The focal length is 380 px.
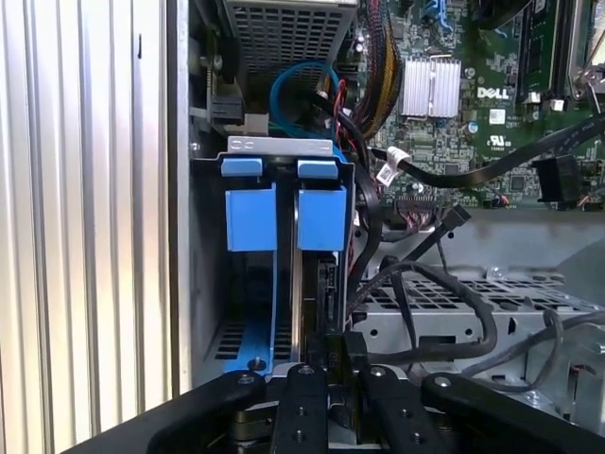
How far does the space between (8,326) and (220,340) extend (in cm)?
20.6

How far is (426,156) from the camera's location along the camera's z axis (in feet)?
0.98

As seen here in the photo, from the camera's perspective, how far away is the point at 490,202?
302mm

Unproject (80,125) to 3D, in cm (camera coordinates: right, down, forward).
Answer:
(-17.7, -8.4, 29.5)

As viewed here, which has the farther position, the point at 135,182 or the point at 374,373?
the point at 135,182

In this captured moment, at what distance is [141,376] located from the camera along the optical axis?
12.66 inches

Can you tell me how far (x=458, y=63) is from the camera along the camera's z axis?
0.927 ft

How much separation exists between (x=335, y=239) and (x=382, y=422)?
0.09 metres

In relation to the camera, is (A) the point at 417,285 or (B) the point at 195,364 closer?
(B) the point at 195,364

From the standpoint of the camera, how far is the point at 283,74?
0.21 metres

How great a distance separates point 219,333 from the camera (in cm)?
24.6

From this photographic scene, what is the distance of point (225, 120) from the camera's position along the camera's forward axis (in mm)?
173

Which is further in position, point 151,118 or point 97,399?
point 97,399

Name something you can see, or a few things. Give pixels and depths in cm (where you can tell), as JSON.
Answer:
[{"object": "perforated drive cage", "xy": [444, 303], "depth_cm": 25.1}, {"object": "black wire connector", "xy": [337, 349]}, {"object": "disk", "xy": [309, 294], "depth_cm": 17.1}]

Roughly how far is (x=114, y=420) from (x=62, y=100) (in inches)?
10.71

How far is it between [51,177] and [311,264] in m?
0.25

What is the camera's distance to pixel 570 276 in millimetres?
276

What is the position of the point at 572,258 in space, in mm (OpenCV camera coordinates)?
(200, 21, 275)
